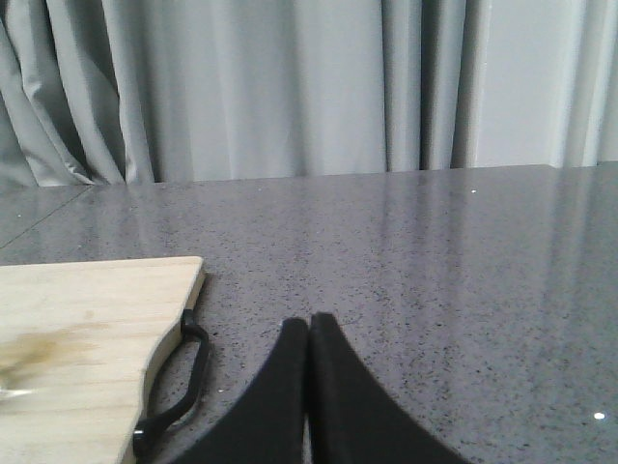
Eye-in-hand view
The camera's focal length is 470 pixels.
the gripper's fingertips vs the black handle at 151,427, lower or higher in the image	Higher.
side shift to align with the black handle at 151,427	7.4 cm left.
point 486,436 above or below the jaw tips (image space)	Below.
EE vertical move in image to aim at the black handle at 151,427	Down.
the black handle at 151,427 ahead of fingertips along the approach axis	7.5 cm.
